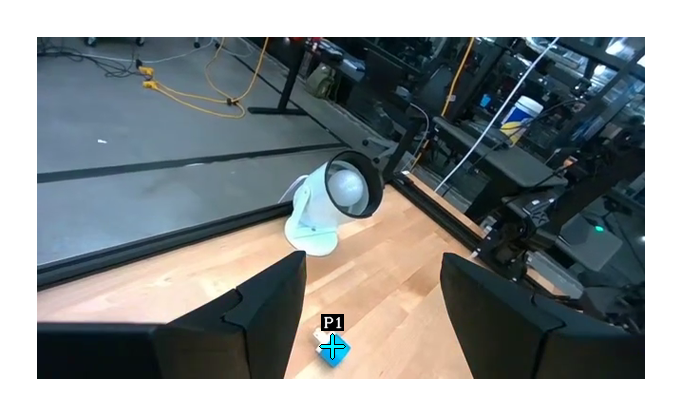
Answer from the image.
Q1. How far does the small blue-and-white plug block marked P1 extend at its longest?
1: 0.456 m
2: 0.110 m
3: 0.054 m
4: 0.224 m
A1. 3

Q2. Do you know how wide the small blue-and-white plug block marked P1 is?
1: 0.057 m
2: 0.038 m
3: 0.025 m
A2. 2

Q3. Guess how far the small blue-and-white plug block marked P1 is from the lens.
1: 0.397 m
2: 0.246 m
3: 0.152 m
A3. 1

